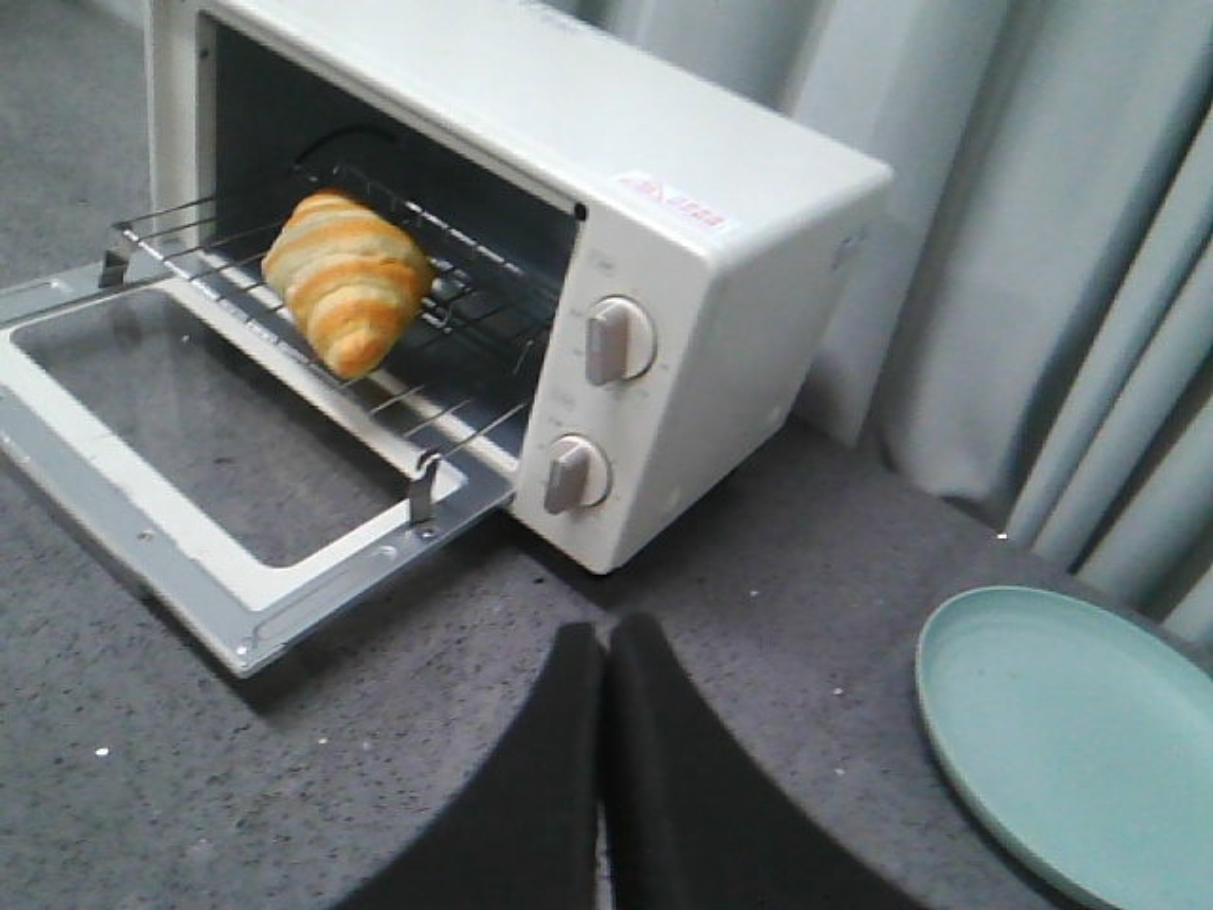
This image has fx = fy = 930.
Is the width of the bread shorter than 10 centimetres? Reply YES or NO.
YES
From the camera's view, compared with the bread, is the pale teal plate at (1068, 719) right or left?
right
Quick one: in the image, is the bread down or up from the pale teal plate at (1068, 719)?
up
